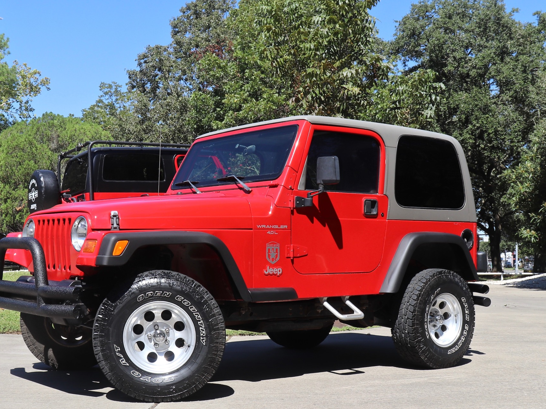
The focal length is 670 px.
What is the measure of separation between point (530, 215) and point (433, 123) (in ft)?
29.8

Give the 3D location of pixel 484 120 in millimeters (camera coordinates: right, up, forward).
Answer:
(10187, 4030, 31950)

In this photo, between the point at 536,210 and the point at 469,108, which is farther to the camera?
the point at 469,108

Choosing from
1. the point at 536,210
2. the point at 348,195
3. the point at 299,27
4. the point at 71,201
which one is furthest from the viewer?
the point at 536,210

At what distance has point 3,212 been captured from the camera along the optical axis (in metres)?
33.1

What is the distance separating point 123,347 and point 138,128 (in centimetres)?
2865

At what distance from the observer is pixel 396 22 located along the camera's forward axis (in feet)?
116

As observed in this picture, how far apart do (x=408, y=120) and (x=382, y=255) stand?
29.8 feet

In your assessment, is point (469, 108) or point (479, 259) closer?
point (479, 259)

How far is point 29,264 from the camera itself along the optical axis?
592 cm

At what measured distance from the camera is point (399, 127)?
664 centimetres

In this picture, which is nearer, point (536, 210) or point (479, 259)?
point (479, 259)

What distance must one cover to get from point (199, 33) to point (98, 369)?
119 ft

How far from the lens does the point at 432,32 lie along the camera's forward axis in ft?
110

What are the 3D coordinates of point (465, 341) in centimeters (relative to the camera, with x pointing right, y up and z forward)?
(190, -135, 656)

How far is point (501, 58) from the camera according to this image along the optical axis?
33618mm

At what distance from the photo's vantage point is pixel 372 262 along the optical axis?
6073 millimetres

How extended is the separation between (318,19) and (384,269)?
8580mm

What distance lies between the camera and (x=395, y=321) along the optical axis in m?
6.35

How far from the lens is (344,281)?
5855 millimetres

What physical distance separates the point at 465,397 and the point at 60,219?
11.2 feet

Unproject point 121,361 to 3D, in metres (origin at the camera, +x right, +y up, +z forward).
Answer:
(-1.07, -1.10, 4.70)

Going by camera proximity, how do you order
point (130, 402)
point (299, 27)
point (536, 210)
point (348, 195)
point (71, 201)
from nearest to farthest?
point (130, 402), point (348, 195), point (71, 201), point (299, 27), point (536, 210)
